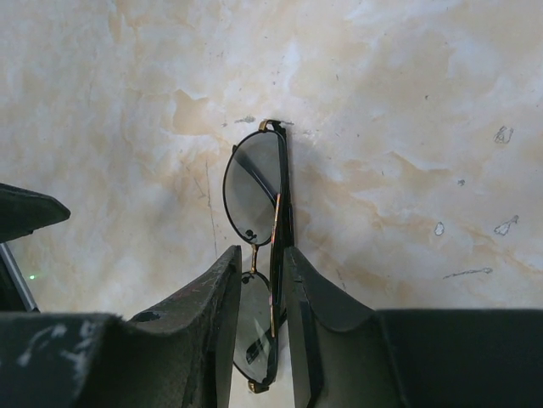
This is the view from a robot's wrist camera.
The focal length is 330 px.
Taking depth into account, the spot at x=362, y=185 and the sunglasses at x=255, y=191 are 6 centimetres apart.
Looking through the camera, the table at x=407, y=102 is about 16 centimetres away.
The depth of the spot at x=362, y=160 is 17 centimetres.
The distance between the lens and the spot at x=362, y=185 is 17 centimetres.
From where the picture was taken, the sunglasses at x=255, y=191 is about 19 centimetres away.
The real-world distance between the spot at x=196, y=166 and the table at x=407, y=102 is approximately 13 centimetres.
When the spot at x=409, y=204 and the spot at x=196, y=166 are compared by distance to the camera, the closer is the spot at x=409, y=204.
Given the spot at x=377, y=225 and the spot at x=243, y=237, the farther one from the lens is the spot at x=243, y=237.
